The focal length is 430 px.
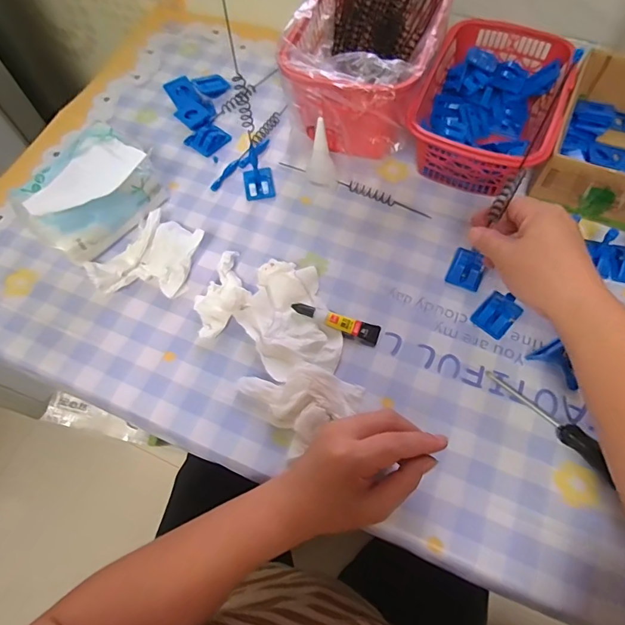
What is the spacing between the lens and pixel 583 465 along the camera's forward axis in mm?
362

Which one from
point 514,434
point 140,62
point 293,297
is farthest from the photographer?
point 140,62

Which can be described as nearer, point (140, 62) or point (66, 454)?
point (140, 62)

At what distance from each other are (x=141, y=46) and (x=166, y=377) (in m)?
0.52

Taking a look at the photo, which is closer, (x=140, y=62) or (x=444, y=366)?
(x=444, y=366)

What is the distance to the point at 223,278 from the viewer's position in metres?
0.44

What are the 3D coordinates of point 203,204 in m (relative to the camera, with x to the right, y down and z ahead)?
(-0.128, -0.127, 0.504)

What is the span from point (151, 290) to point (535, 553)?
42.1cm

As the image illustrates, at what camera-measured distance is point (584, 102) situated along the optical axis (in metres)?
0.51

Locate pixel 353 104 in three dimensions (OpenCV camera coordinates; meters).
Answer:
(0.043, -0.216, 0.446)

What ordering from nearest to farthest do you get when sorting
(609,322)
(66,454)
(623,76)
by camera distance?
(609,322)
(623,76)
(66,454)

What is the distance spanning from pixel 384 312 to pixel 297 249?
0.12m

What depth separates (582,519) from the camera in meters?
0.34

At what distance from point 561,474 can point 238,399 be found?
284 mm

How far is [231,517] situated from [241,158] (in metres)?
0.40

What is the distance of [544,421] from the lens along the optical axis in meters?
0.38

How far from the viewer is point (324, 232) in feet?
1.58

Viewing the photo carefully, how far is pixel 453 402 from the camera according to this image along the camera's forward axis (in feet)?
1.29

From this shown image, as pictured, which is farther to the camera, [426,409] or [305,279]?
[305,279]

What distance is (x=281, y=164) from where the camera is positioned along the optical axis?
0.52 meters

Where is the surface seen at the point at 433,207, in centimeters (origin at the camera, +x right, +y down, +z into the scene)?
(13.8, -11.9, 48.8)

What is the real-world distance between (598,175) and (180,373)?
17.76 inches

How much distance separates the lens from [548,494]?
1.161ft
